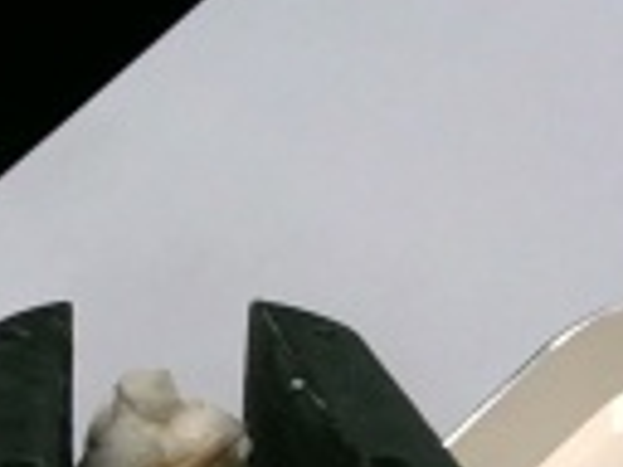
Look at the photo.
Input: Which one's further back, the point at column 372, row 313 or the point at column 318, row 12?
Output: the point at column 318, row 12
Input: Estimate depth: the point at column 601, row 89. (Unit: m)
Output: 0.333 m
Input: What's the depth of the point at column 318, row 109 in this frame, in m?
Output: 0.407 m
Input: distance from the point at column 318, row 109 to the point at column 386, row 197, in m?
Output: 0.074 m
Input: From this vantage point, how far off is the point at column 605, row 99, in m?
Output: 0.328 m
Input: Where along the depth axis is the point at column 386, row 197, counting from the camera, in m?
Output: 0.344 m
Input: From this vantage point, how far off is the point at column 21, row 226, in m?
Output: 0.463 m
